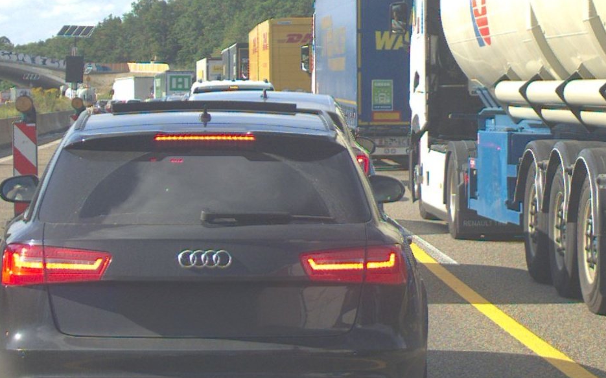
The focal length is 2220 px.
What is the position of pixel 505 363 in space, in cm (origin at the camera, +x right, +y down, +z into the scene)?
(115, 99, 1275)

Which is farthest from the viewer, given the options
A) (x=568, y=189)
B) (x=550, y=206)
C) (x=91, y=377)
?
(x=550, y=206)

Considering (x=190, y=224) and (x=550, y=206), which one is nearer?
(x=190, y=224)

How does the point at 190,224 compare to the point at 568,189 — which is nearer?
the point at 190,224

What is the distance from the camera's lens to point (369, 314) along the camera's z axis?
336 inches

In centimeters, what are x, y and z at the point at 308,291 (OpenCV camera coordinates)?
(2, 39, 850)

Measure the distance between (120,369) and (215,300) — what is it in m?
0.45

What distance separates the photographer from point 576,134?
796 inches

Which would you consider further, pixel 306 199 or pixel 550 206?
pixel 550 206

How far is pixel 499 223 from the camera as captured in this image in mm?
23005

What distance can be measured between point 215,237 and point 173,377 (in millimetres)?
552

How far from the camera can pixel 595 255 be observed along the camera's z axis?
1591 centimetres

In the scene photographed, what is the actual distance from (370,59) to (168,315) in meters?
34.4

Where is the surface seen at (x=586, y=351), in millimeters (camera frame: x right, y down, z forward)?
(1694, 965, 13368)

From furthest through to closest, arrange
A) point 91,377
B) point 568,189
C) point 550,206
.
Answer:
point 550,206
point 568,189
point 91,377

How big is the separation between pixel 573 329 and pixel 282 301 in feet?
21.6

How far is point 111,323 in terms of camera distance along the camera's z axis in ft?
27.7

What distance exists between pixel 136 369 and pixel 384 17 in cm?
3408

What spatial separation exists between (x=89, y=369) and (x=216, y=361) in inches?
18.8

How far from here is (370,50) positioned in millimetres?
42657

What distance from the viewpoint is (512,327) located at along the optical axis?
48.3 feet

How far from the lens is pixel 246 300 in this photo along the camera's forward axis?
27.9 feet

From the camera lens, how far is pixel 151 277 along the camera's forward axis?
849 centimetres
